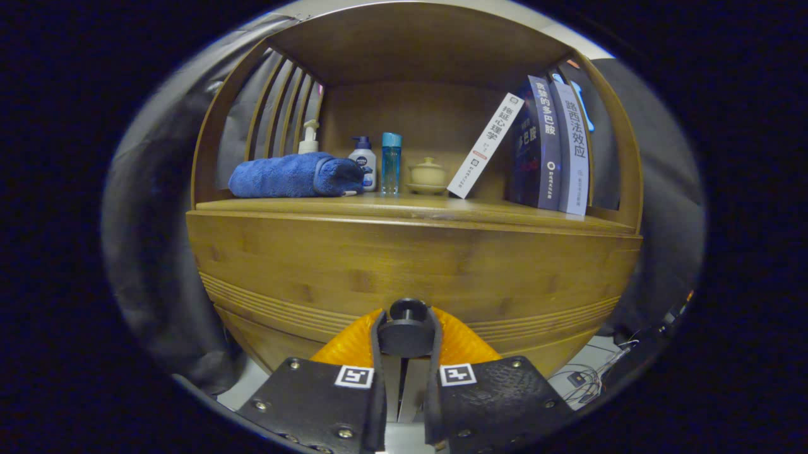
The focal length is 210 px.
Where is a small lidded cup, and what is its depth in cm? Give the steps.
Pixel: (428, 174)
Edges: (409, 175), (444, 175)
Size in the image = 444 − 409 = 35 px
Real size ≈ 6.4 cm
Distance = focal length × real size / size in the image = 210 × 6.4 / 35 = 38.4 cm
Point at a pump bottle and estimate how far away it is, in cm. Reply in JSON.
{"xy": [308, 139], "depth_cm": 35.9}
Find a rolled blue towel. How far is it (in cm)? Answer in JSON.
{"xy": [295, 176], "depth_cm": 19.1}
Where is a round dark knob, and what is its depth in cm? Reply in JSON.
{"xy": [406, 328], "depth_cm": 11.4}
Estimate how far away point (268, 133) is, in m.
0.254
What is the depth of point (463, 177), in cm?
30.0
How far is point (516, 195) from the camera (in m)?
0.341
